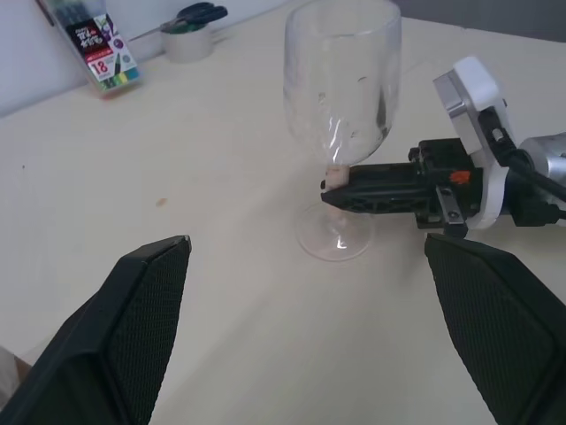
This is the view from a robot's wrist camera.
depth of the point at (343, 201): 0.252 m.
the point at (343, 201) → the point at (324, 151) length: 0.045 m.
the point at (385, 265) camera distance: 0.263 m.
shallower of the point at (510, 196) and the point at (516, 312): The point at (516, 312).
